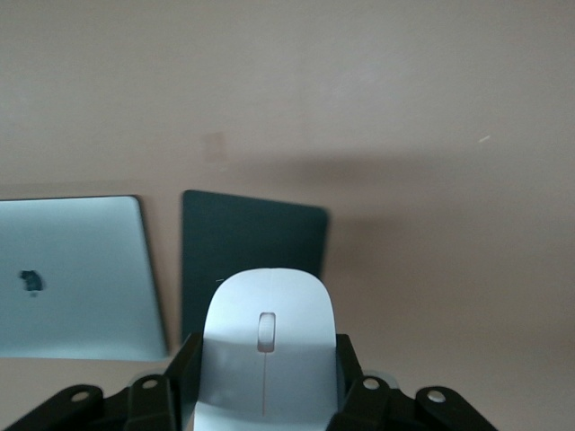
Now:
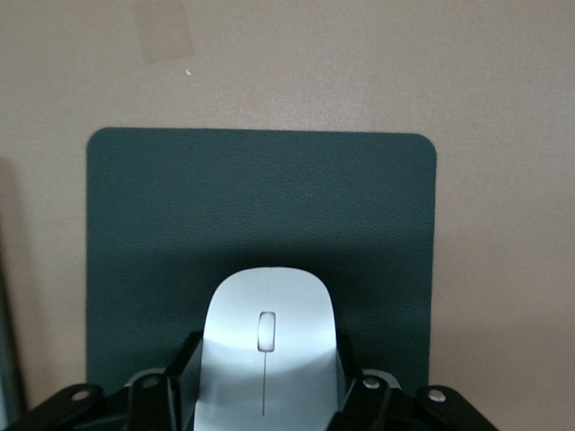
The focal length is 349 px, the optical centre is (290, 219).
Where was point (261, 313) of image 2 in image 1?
moved
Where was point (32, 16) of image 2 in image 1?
[158, 138]
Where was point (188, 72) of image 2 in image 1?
[221, 168]
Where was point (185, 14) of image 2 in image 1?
[221, 142]
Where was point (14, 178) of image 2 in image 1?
[151, 205]
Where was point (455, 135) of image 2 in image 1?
[338, 207]
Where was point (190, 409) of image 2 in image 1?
on the gripper
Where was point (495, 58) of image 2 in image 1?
[361, 174]
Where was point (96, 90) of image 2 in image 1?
[183, 172]
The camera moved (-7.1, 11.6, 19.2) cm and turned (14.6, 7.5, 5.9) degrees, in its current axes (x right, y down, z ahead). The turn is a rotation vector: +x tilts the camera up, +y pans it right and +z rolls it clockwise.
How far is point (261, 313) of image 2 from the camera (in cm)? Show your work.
In image 1: it moved, so can't triangulate
Estimated depth: about 14.1 cm
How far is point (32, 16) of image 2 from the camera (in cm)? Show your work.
In image 1: (158, 138)
Lens distortion: small
Without the rotation = (158, 138) rotated by (-14.6, -7.5, -5.9) degrees = (103, 243)
Shift in y = 243 - 16 = 227 px
Pixels from centre = 243 - 219 = 24 px
Depth = (focal length * move down - pixels from centre * move ahead) / shift = (349 * 11.6 - 24 * 19.2) / 227 = (4048.4 - 460.8) / 227 = 3587.6 / 227 = 15.8 cm
